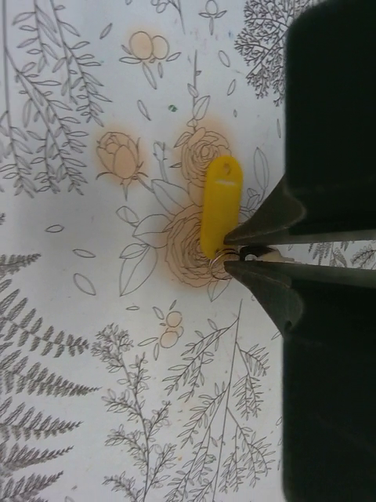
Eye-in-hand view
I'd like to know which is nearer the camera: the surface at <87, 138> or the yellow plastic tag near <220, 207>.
The surface at <87, 138>
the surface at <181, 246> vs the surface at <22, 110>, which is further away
The surface at <181, 246>
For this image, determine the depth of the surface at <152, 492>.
About 16.5 cm
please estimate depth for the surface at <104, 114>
About 12.2 cm
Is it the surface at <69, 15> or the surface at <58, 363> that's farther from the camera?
The surface at <58, 363>
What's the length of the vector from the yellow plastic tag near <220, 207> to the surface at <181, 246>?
About 2.6 cm
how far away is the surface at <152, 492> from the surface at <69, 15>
About 22.4 cm
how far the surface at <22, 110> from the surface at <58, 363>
About 10.2 cm
